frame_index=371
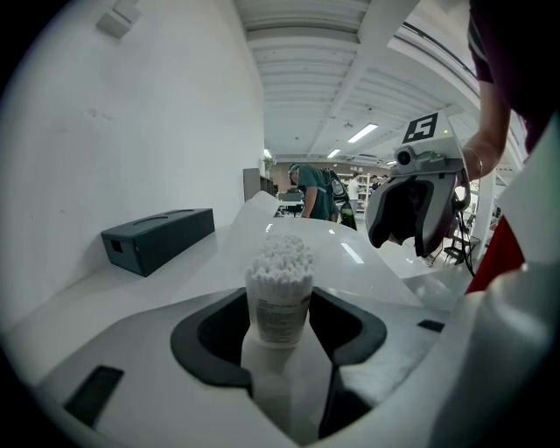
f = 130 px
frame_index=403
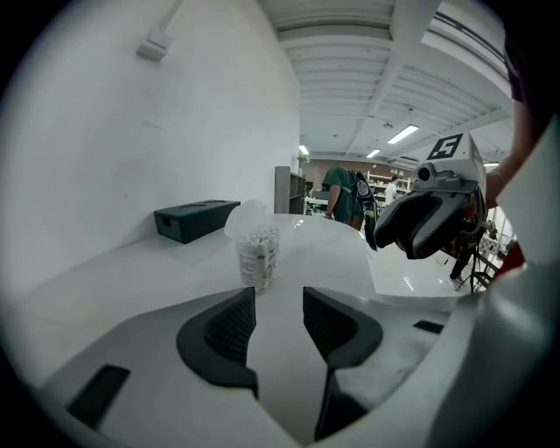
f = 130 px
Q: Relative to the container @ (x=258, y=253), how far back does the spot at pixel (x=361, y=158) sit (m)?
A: 3.41 meters
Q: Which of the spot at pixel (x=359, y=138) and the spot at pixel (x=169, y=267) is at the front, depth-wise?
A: The spot at pixel (x=169, y=267)
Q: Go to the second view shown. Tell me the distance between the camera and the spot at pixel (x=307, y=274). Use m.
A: 0.20 meters
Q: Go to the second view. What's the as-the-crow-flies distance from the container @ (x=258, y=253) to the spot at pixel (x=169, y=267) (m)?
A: 0.19 meters
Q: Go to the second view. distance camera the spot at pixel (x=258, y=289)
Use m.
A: 0.16 meters
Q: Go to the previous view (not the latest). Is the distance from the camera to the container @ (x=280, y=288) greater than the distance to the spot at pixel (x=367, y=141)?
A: No
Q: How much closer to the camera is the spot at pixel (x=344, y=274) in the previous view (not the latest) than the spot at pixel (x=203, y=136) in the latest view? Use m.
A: 0.22 meters
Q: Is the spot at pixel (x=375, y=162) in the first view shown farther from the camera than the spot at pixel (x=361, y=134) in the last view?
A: Yes
